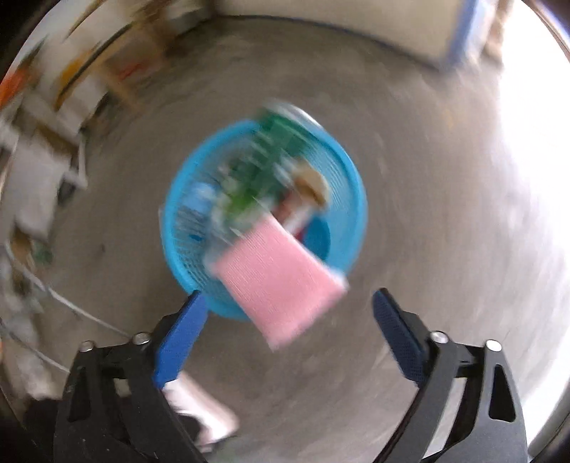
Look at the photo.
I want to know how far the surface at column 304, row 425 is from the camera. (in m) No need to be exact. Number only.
0.36

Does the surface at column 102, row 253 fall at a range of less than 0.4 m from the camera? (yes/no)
No

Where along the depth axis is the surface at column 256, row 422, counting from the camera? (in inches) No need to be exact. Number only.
15

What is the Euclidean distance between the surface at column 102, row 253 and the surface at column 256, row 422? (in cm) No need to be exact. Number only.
72

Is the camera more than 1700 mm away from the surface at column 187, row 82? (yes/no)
No

